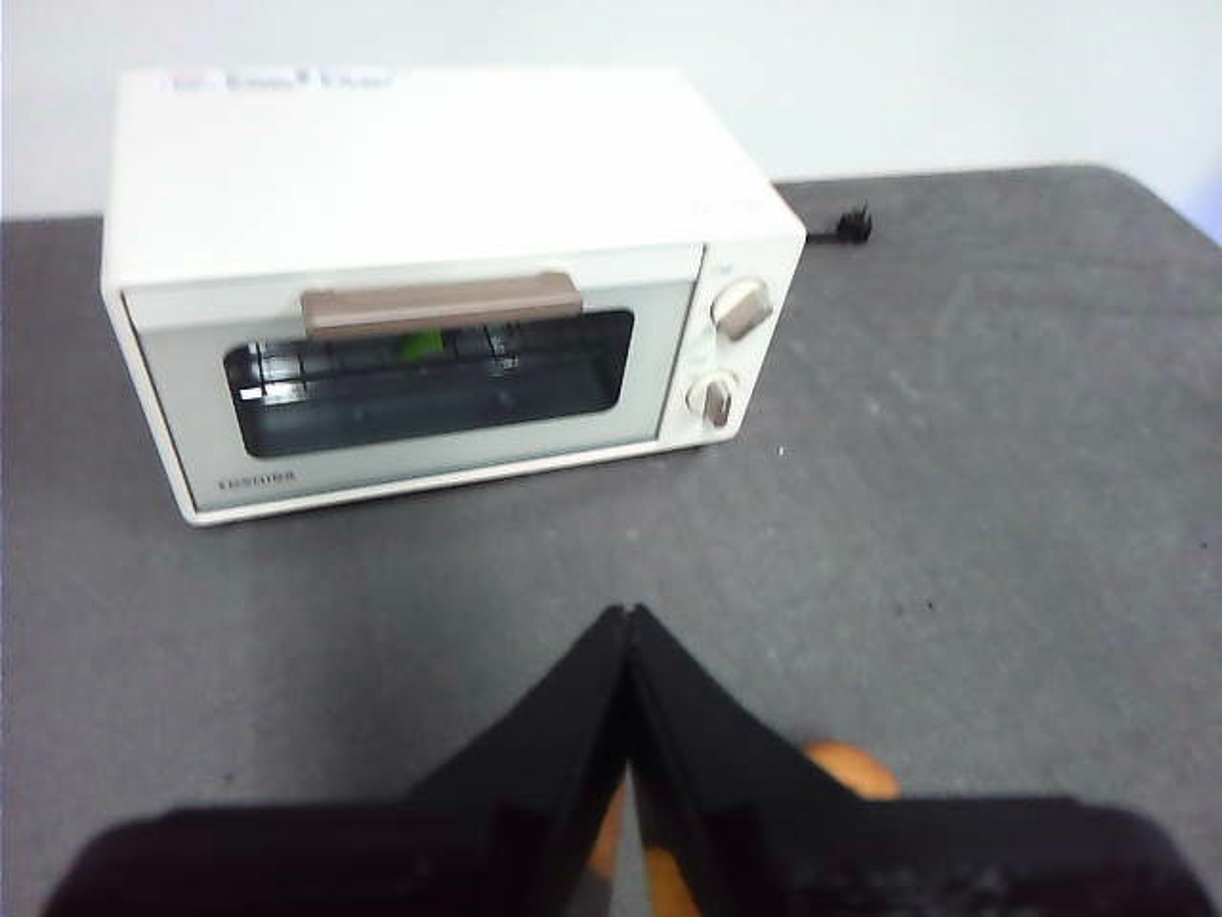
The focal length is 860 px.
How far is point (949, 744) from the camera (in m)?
0.52
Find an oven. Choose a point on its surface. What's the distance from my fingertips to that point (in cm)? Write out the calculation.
Where the fingertips would meet: at (632, 667), depth ≈ 12.3 cm
Oven: at (440, 190), depth ≈ 46.6 cm
Forward = object depth - fingertip depth = 46.6 - 12.3 = 34.3 cm
Right of the fingertips ≈ -10.1 cm
Down from the fingertips ≈ -17.4 cm
Distance = sqrt(forward^2 + right^2 + down^2) = sqrt(34.3^2 + (-10.1)^2 + (-17.4)^2) = 39.8 cm
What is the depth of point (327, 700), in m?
0.48
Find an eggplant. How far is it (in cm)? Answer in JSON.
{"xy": [422, 348], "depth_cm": 49.0}
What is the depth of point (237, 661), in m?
0.49
